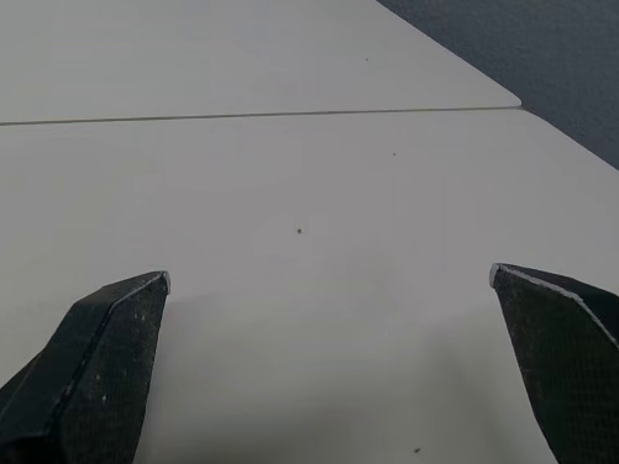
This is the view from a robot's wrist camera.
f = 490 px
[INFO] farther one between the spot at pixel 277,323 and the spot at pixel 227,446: The spot at pixel 277,323
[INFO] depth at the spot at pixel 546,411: 83 mm
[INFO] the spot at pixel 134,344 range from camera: 81 mm
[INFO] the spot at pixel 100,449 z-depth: 66 mm
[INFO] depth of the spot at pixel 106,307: 74 mm
